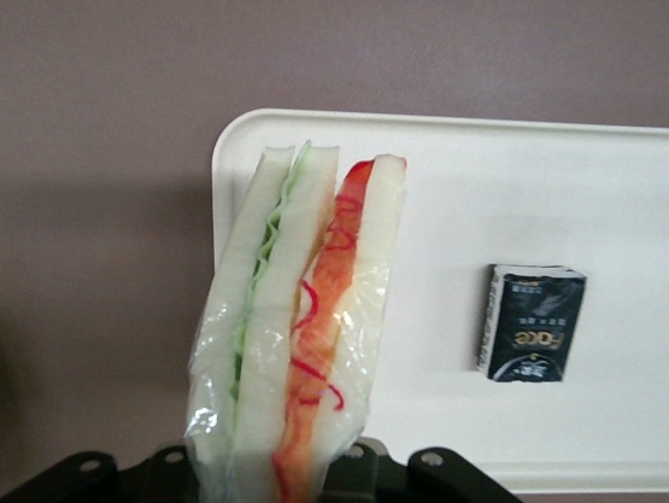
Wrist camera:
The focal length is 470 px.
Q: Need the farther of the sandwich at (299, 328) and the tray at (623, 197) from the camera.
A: The tray is the more distant one.
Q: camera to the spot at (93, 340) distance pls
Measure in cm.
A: It's 31.3cm away.
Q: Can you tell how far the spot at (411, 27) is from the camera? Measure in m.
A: Maybe 0.276m.
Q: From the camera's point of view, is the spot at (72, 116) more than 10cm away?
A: yes
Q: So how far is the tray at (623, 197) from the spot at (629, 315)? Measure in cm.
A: Around 8.6cm.
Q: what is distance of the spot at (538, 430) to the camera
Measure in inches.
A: It's 13.6in away.
